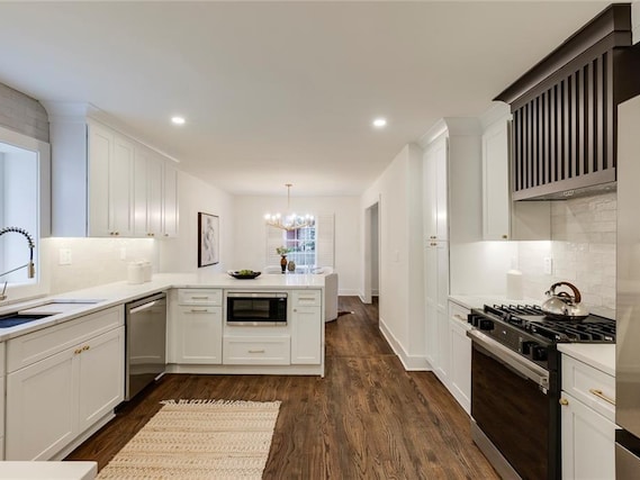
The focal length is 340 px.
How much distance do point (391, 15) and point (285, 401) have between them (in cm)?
291

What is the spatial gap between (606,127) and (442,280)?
1.84 metres

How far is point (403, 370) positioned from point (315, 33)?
3.30 m

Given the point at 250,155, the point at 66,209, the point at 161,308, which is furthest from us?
the point at 250,155

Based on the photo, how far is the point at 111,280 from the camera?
364cm

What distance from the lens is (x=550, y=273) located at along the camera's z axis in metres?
2.61

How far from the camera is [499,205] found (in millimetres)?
2781

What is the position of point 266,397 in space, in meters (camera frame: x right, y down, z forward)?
(-0.48, 1.42, 3.08)

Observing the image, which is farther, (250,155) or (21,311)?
(250,155)

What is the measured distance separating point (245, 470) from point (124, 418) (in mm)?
1250

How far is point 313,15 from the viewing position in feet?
5.42

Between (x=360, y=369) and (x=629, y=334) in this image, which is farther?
(x=360, y=369)

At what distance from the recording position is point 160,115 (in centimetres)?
300

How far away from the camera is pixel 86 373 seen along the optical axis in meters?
2.35

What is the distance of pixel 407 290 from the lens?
3.82m

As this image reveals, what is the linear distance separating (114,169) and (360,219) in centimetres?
580

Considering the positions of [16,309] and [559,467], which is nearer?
[559,467]

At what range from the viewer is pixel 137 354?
9.70 feet

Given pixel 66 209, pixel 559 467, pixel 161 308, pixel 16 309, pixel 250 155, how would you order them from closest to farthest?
pixel 559 467 → pixel 16 309 → pixel 66 209 → pixel 161 308 → pixel 250 155

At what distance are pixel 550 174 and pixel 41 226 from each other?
3.76m

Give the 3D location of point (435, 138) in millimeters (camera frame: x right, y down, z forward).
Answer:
(1165, -1017, 3416)

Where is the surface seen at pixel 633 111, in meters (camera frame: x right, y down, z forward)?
(1.03, -0.42, 1.11)

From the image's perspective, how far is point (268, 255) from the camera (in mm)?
8524
